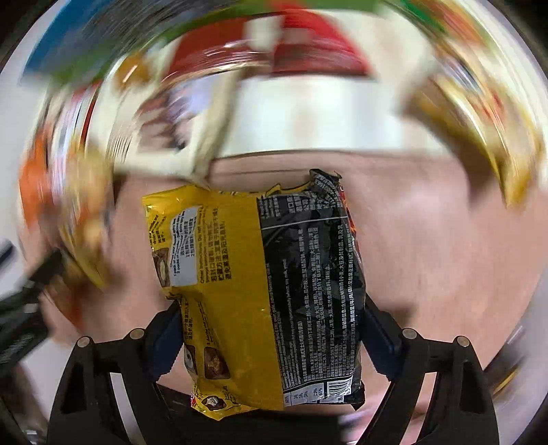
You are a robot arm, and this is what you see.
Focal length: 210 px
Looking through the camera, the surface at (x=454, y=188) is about 5.2 inches away.
